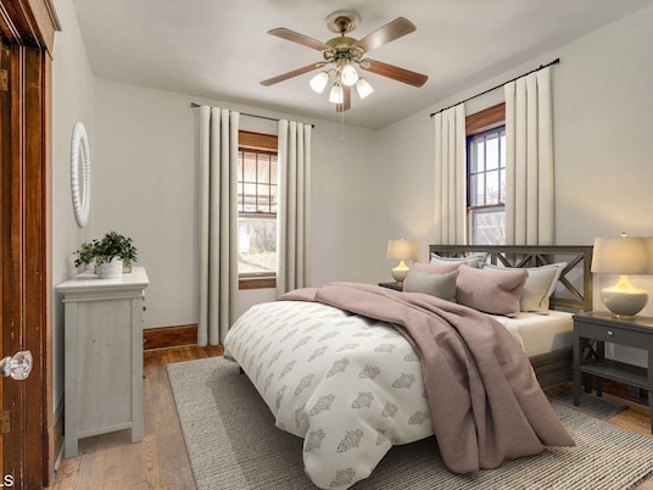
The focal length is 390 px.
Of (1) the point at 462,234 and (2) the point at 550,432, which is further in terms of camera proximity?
(1) the point at 462,234

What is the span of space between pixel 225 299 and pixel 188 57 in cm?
245

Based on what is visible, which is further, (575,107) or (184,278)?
(184,278)

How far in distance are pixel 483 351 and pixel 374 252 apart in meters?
3.57

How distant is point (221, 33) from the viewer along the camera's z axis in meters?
3.09

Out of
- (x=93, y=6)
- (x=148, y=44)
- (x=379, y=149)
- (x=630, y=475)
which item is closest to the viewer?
(x=630, y=475)

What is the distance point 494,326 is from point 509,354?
18cm

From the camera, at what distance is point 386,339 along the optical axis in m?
2.07

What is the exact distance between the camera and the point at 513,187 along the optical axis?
3566mm

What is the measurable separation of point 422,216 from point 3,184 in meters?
3.98

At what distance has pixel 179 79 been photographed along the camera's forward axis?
3967 mm

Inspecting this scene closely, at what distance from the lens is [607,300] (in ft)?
8.51

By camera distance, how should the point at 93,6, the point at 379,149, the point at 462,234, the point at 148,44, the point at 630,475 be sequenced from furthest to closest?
the point at 379,149 > the point at 462,234 > the point at 148,44 > the point at 93,6 > the point at 630,475

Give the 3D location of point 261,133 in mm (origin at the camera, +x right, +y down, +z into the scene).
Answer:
(-789, -1359, 4808)

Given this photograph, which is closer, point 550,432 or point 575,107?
point 550,432

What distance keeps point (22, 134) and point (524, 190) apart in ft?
11.7

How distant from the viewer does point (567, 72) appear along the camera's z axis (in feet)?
10.5

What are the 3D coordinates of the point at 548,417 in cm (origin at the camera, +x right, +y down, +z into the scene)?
(118, 91, 204)

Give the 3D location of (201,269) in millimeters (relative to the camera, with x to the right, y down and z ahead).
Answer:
(-1362, 275, 4340)

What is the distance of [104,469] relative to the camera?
2.04m

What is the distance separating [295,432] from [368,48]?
7.60 ft

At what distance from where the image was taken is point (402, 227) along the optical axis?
5.13 m

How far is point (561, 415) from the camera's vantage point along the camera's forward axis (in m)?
2.52
